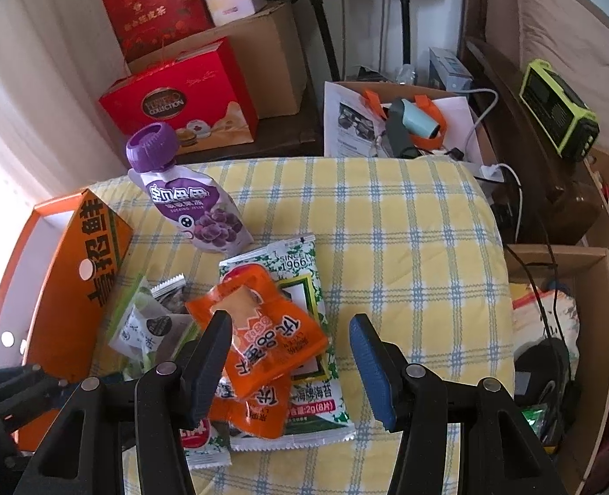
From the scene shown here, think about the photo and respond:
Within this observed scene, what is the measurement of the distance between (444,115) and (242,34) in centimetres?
45.5

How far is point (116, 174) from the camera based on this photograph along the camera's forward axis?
18.47 inches

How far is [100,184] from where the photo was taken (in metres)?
0.309

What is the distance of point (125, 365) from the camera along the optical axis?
0.174 m

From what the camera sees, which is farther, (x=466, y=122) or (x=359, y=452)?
(x=466, y=122)

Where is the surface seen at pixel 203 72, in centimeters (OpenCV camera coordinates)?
(-18.3, -32.5, 39.9)

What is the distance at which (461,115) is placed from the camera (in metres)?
0.478

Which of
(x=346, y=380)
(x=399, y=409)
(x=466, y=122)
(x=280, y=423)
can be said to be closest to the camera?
(x=399, y=409)

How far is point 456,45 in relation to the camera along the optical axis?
0.596 meters

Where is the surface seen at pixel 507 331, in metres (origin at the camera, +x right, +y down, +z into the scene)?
(0.144, 0.058, 0.144)

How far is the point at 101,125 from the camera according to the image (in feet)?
1.393

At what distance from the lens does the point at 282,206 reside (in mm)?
228

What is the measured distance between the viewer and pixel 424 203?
8.11 inches

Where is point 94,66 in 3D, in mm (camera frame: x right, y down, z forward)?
(-482, -427, 376)

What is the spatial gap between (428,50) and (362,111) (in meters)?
0.483

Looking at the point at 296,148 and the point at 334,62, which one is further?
the point at 334,62

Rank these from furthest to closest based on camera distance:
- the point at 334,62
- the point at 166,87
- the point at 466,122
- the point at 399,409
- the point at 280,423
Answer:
1. the point at 334,62
2. the point at 466,122
3. the point at 166,87
4. the point at 280,423
5. the point at 399,409

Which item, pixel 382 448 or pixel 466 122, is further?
pixel 466 122

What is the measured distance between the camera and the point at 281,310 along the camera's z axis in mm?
155

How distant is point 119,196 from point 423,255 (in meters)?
0.341

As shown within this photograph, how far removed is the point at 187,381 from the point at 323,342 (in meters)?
0.092

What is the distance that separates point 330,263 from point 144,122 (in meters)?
0.566

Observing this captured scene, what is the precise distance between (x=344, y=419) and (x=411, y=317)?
7.8 cm
